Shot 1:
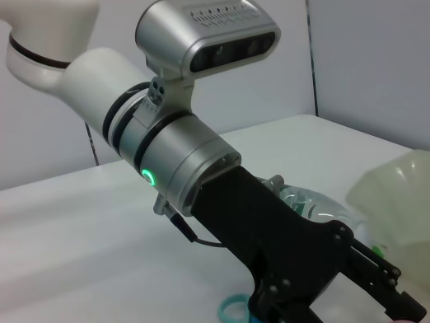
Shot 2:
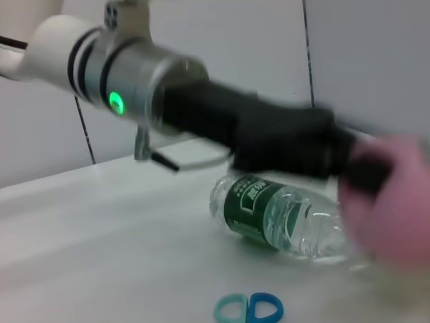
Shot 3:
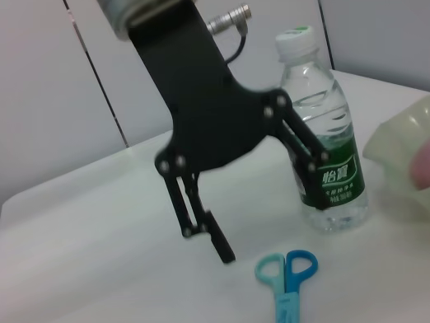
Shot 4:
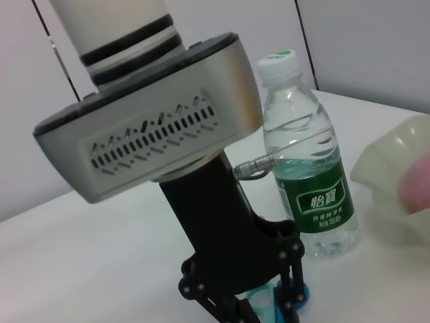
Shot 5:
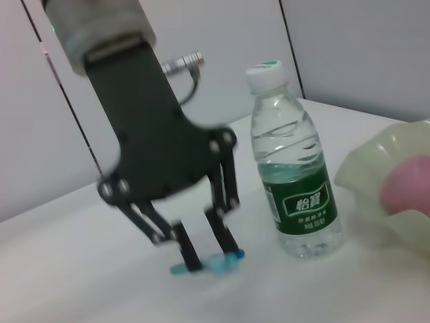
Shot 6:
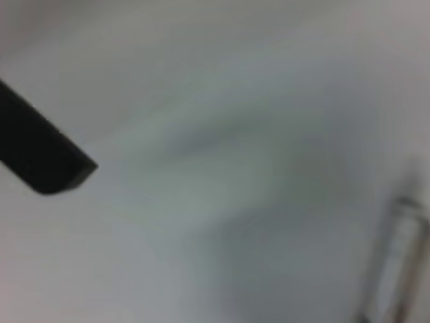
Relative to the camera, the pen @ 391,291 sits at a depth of 0.181 metres.
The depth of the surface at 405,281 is 0.180 metres.
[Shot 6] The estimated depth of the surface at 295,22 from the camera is 0.182 metres.
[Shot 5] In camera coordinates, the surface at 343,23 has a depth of 0.749 metres.
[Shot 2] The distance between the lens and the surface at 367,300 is 0.381 metres.
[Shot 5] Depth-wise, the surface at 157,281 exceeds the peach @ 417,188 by 0.072 metres.
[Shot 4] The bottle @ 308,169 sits 0.403 metres from the camera.
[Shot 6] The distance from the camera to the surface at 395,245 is 0.181 metres.
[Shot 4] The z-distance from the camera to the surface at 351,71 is 0.809 metres.
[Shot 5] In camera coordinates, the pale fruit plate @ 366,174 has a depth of 0.486 metres.
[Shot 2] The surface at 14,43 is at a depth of 0.434 metres.
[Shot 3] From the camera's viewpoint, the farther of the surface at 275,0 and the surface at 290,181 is the surface at 275,0.
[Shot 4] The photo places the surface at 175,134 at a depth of 0.244 metres.
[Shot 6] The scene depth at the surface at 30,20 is 0.190 metres.
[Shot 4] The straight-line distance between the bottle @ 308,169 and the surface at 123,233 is 0.299 metres.
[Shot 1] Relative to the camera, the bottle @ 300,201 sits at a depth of 0.442 metres.
